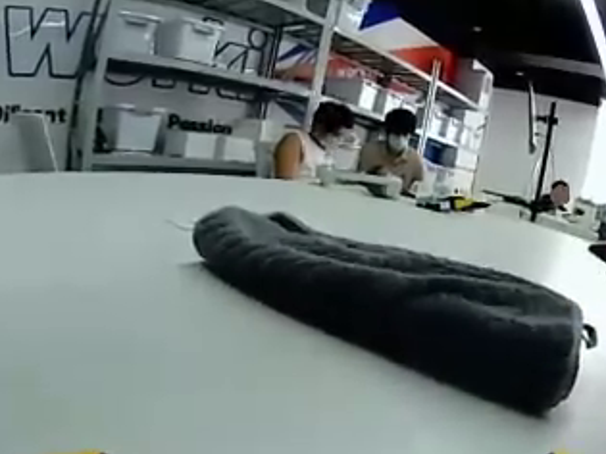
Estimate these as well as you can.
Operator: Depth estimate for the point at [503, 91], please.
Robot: approximately 17.8 feet
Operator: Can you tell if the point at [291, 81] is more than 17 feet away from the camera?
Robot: no
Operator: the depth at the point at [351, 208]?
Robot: approximately 3.2 feet
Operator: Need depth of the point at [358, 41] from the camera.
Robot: approximately 9.6 feet
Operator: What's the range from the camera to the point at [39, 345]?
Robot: approximately 0.7 feet
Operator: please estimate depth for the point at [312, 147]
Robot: approximately 7.5 feet
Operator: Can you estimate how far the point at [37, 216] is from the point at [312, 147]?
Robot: approximately 6.2 feet
